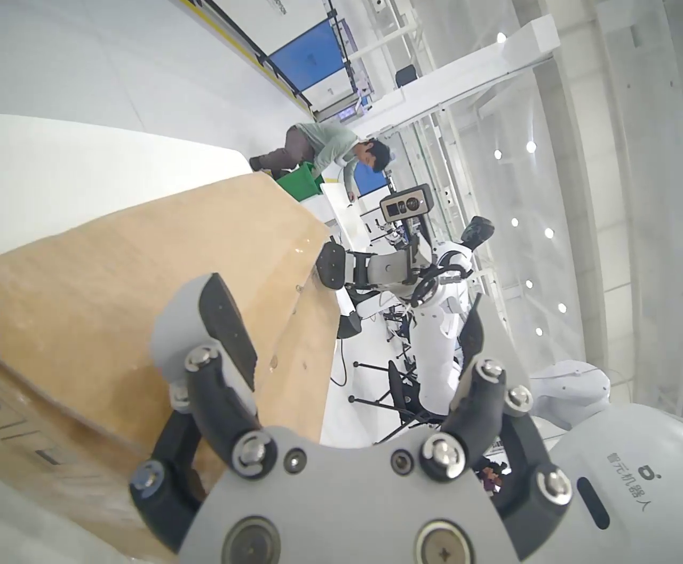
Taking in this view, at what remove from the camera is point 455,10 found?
4000 millimetres

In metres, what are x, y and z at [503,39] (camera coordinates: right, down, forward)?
(2.419, -3.797, 3.649)

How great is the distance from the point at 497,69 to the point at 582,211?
2.710 m

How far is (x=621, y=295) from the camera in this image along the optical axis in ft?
13.682

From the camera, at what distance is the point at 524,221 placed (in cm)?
530.7

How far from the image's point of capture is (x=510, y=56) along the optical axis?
3573mm

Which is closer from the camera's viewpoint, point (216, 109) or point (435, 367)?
point (435, 367)

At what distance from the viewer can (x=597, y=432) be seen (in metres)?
0.365

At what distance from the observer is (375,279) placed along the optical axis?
320mm

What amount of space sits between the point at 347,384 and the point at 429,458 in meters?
2.670

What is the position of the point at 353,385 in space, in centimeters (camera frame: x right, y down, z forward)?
(5.5, 108.3, 264.3)

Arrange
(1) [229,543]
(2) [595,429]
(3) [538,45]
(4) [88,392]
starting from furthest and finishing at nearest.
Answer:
(3) [538,45] → (2) [595,429] → (4) [88,392] → (1) [229,543]

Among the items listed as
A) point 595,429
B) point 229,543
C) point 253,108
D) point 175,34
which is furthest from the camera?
point 253,108

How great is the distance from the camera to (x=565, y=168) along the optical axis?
13.079 ft

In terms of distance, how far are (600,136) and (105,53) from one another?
5.416 meters

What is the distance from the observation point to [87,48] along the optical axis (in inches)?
37.83

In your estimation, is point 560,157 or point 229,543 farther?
point 560,157

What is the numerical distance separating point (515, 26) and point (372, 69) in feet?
8.164

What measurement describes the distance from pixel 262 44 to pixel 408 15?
303.3cm

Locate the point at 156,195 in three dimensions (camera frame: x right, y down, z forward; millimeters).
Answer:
(-271, -122, 347)

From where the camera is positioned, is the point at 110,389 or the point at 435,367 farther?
the point at 435,367

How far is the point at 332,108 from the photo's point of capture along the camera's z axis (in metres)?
5.048

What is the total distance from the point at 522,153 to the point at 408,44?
293.0 cm
